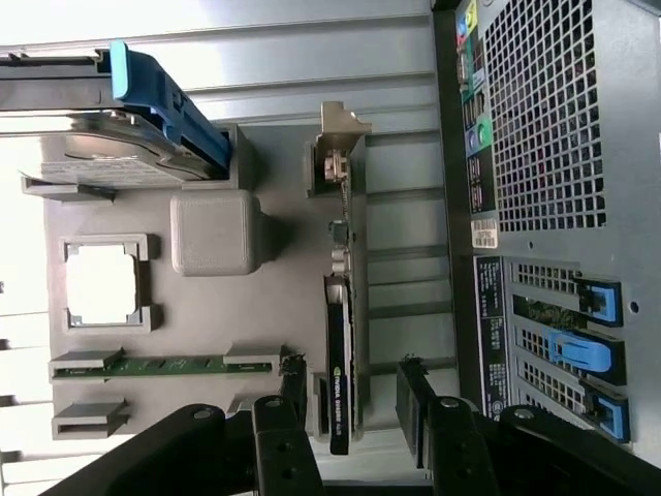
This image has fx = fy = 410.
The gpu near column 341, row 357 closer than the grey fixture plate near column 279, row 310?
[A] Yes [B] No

[A]

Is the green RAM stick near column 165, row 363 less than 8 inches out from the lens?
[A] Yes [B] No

[B]

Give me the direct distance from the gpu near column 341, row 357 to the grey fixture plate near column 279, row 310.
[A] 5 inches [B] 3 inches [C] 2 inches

[B]

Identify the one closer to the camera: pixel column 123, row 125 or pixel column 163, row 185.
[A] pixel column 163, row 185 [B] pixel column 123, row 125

[B]

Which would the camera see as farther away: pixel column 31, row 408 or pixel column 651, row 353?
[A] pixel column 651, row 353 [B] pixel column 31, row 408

[B]

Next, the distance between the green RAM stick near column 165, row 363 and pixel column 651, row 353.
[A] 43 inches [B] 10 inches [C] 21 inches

[B]

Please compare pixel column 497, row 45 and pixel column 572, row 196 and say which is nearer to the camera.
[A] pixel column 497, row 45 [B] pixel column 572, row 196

[B]

